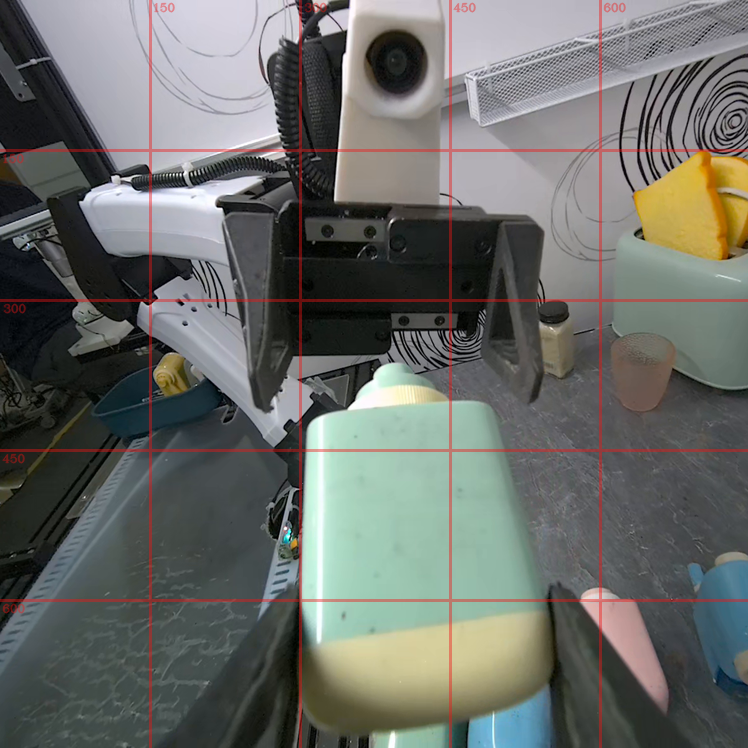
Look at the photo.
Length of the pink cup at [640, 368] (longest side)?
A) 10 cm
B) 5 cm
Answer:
A)
